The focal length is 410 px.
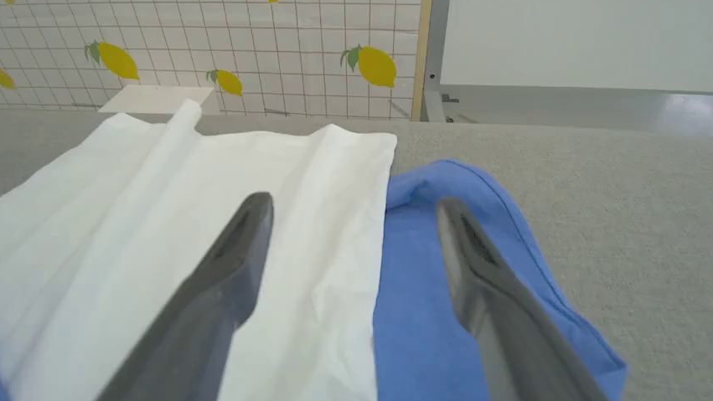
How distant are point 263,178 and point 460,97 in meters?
0.874

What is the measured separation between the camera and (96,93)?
0.975 metres

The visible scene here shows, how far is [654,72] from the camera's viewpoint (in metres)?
0.985

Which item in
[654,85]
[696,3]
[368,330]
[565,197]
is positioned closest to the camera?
[368,330]

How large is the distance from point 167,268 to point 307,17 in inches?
26.90

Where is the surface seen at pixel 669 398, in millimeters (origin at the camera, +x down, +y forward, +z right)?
(94, 205, 149)

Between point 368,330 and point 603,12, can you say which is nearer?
point 368,330

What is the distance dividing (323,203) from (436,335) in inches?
4.77

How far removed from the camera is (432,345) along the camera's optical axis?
21.9cm

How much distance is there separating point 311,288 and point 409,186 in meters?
0.096

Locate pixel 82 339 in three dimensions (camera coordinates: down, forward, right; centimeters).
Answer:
(7.4, 21.8, -14.5)

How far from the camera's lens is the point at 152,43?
870mm

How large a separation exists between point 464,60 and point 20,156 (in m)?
0.920

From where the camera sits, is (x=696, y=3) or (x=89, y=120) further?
(x=696, y=3)

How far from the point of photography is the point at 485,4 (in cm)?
91.4

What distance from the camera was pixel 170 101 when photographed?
2.887 feet

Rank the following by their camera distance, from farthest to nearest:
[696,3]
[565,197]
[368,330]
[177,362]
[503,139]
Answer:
1. [696,3]
2. [503,139]
3. [565,197]
4. [368,330]
5. [177,362]

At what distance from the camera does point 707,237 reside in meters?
0.289

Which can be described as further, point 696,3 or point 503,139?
point 696,3

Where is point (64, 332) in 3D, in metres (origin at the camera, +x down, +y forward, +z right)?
(0.069, 0.213, -0.152)

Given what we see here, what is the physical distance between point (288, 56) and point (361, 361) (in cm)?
77.4

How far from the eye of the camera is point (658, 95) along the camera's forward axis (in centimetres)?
103.2

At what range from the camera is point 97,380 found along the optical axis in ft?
0.680
